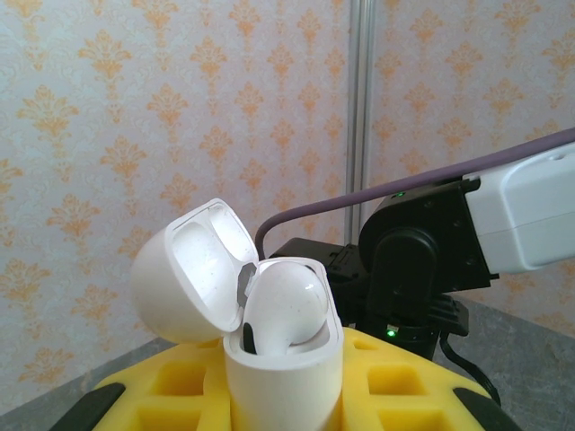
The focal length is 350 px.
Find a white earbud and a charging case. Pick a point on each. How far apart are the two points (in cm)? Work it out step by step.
White earbud: at (286, 304), depth ≈ 6.0 cm
Charging case: at (194, 271), depth ≈ 5.8 cm
Difference in the image plane ≈ 1.6 cm
Depth difference = 6.0 − 5.8 = 0.2 cm
Straight-line distance = √(difference in the image plane² + depth difference²) = √(1.6² + 0.2²) = 1.6 cm
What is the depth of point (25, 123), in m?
0.380
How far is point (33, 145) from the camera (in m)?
0.390
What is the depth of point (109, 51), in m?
0.418
